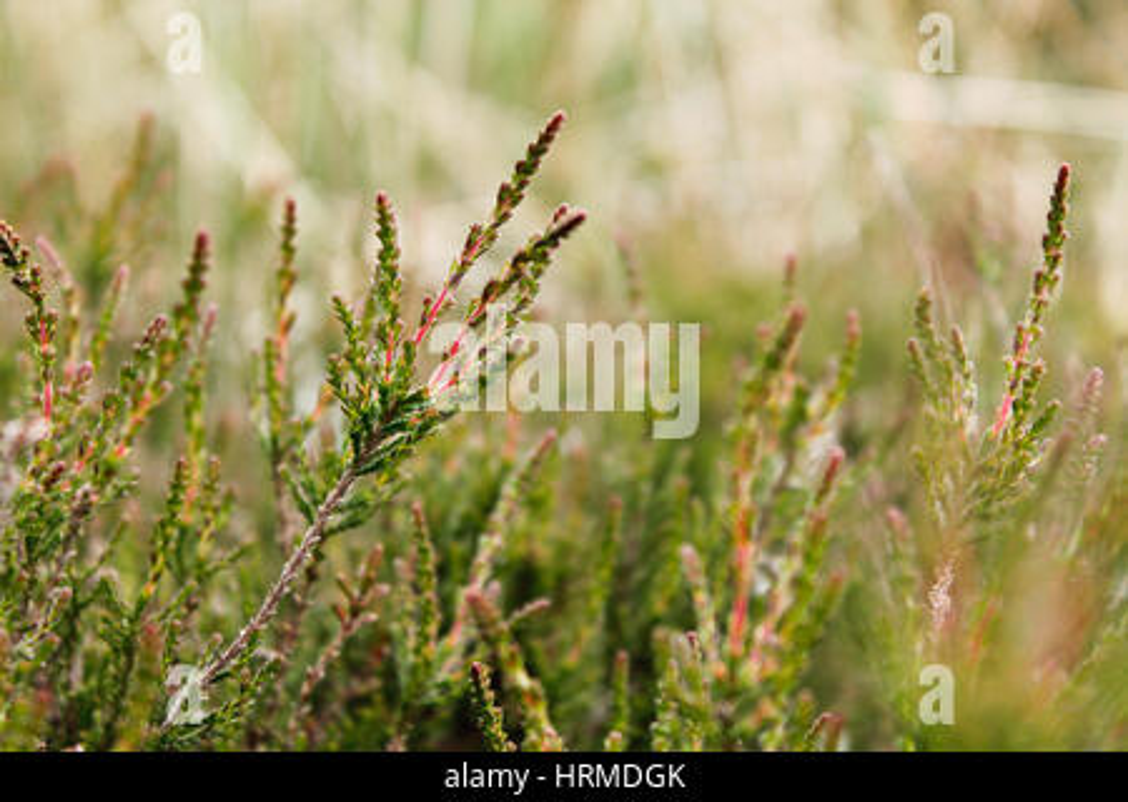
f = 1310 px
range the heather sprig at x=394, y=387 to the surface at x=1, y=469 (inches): 3.1
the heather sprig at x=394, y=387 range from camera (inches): 8.8
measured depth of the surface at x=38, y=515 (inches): 9.2
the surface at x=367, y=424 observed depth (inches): 8.9
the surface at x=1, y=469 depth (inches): 9.6
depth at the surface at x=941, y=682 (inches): 9.9
